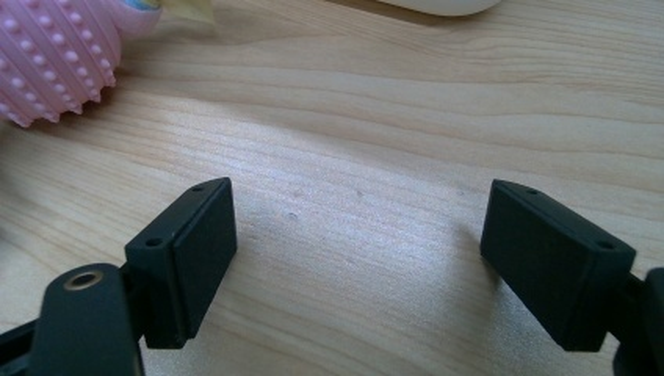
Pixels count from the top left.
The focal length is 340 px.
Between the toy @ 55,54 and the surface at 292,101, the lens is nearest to the toy @ 55,54.
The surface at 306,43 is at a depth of 5.6 inches.
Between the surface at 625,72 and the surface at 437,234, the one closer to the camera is the surface at 437,234.
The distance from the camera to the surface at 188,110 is 5.0 inches.
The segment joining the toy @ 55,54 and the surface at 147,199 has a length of 1.9 inches.
